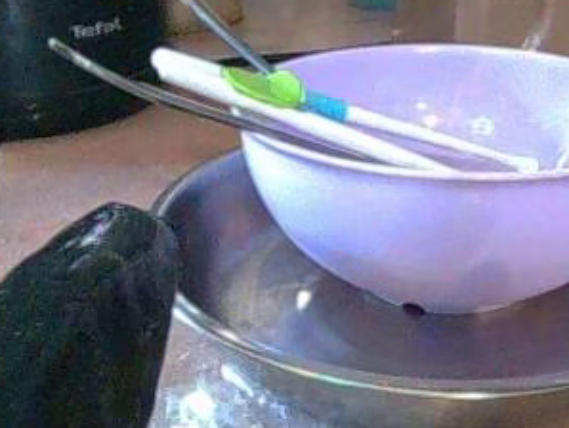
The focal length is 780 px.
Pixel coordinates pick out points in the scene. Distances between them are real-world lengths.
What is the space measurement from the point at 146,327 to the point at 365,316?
16.2 centimetres

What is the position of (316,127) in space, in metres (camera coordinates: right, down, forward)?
(0.010, -0.028, 0.242)

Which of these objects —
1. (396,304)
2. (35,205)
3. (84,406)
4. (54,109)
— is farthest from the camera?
(54,109)

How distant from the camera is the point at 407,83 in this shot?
1.008 feet

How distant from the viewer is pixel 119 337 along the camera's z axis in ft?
0.266

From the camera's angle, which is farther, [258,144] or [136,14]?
[136,14]

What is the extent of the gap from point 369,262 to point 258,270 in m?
0.057

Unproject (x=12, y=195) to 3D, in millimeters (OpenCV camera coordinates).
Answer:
(-120, -9, 358)

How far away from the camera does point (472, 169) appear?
0.279 meters

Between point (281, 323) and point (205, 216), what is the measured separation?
0.046m

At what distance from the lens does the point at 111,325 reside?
0.259 ft

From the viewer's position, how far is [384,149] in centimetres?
24.0

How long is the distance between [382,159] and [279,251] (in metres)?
0.055

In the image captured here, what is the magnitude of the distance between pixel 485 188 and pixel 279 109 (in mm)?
79

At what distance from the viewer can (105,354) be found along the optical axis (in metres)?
0.077

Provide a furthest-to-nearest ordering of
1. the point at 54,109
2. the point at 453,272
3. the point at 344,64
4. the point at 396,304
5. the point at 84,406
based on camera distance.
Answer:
the point at 54,109, the point at 344,64, the point at 396,304, the point at 453,272, the point at 84,406

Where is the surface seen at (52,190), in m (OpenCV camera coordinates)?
(-0.104, -0.011, 0.361)

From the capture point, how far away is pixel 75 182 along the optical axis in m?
0.366

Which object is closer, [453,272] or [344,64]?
[453,272]

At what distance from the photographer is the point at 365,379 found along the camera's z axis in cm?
17.4

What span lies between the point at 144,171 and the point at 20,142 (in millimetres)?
84

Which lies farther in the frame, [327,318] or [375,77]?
[375,77]

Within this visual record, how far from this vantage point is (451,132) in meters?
0.302
